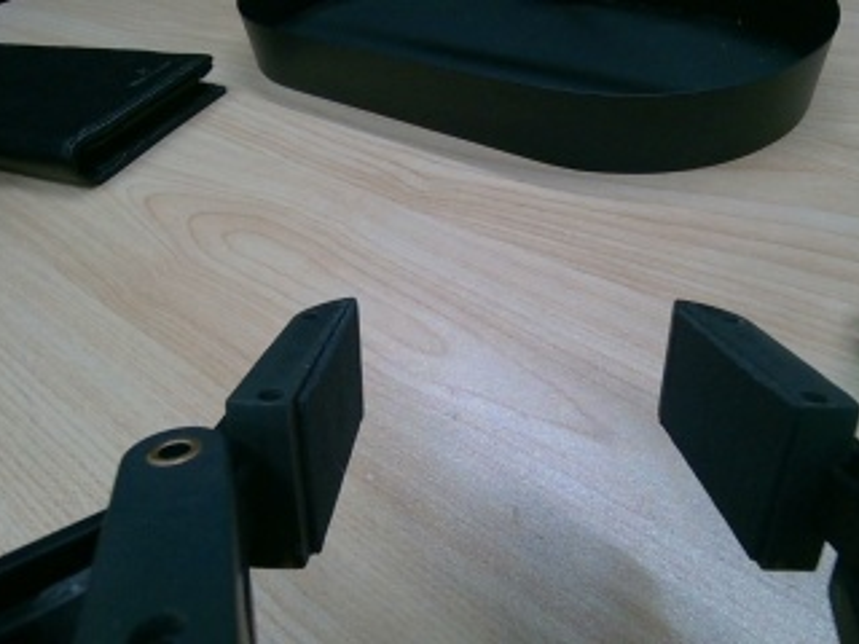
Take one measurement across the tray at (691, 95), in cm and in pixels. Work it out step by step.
Physical size ≈ 22.8 cm
Edge pixels: (291, 85), (814, 85)
Size in pixels = 814 − 291 = 523 px
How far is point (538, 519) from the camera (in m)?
0.127
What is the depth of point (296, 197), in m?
0.224
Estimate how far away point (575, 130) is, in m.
0.207
